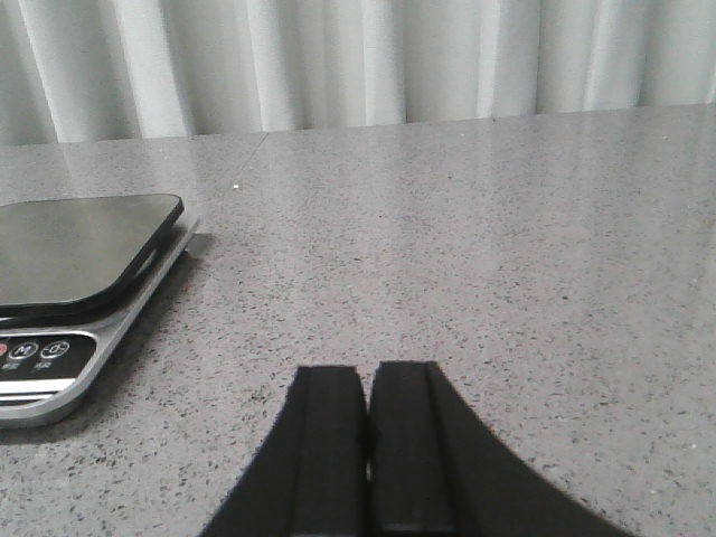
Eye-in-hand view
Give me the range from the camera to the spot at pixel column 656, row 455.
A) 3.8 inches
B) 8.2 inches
B
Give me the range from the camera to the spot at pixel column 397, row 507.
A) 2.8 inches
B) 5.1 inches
A
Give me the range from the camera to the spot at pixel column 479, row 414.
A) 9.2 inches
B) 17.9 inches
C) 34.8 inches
A
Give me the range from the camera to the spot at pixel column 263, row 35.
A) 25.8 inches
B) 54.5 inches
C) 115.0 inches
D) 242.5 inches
A
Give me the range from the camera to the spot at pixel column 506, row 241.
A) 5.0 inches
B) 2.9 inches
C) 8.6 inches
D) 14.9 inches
D
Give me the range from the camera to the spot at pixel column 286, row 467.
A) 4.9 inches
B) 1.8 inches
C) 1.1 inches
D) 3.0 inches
D
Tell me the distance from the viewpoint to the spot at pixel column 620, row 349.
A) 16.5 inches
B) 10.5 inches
B
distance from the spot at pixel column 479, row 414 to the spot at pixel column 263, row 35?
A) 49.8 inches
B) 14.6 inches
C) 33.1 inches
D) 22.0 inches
D
